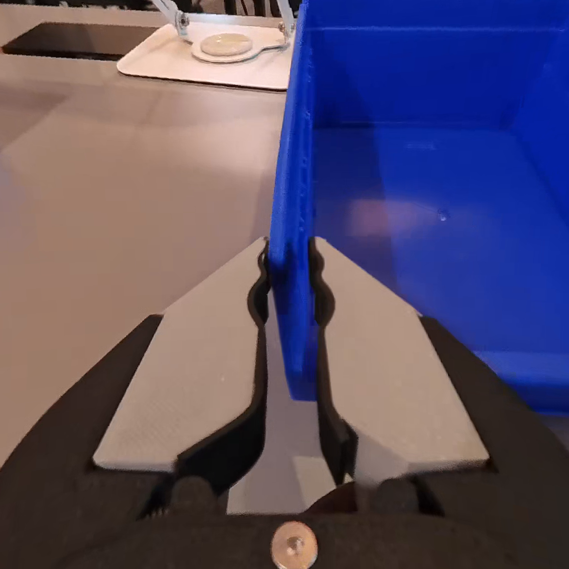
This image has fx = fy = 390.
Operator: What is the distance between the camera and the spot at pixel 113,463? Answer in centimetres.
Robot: 6.4 centimetres
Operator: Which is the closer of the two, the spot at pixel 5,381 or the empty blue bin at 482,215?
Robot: the spot at pixel 5,381
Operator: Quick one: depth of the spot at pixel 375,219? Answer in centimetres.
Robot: 27.7 centimetres
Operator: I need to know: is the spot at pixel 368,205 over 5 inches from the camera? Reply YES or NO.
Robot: YES
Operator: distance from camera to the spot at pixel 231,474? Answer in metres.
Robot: 0.075 metres
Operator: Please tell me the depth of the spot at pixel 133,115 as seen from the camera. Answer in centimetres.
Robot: 38.3 centimetres
